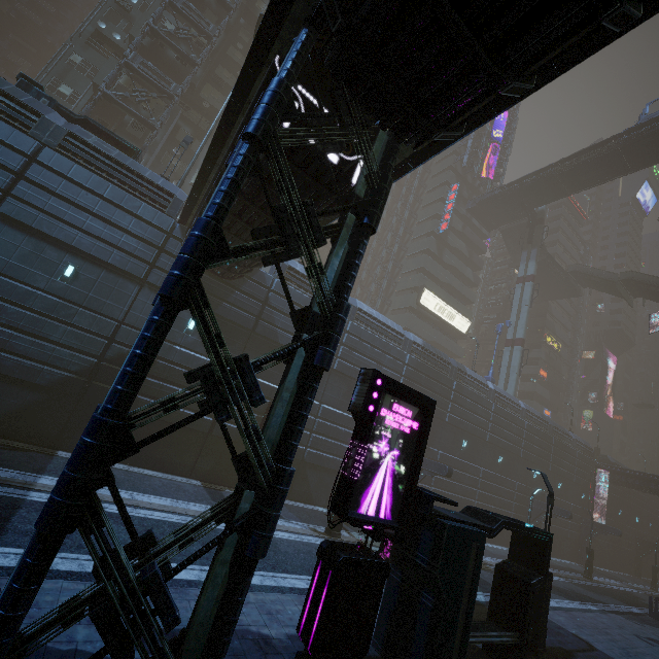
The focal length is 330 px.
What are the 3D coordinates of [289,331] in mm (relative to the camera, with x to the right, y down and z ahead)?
(-2446, 95, 20328)

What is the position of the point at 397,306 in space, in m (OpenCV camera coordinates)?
(9.35, -3.16, 44.97)

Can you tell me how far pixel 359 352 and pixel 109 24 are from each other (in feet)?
119

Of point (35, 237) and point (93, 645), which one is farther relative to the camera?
point (35, 237)

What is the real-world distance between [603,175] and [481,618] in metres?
46.2

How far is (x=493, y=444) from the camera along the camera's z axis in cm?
3067

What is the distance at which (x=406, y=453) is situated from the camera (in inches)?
316

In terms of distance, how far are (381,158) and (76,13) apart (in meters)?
77.5

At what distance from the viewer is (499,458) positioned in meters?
31.2

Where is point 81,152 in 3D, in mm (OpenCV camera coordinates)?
(-11737, -8370, 15617)

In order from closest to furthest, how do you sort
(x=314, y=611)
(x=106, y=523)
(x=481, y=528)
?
(x=106, y=523) < (x=314, y=611) < (x=481, y=528)

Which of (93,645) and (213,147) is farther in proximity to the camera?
(213,147)

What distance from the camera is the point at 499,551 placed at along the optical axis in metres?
27.5

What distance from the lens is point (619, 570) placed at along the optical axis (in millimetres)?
43562

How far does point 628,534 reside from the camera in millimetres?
45531

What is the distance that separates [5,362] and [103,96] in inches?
951

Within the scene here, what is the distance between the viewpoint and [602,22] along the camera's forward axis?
418 cm

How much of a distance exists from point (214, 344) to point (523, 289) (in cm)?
4732

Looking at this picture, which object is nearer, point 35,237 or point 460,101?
point 460,101

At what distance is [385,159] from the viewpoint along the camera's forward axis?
7.14 m

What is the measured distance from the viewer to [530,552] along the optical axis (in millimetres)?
10438

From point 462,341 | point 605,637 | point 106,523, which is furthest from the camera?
point 462,341

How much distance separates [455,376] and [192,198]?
24546 millimetres
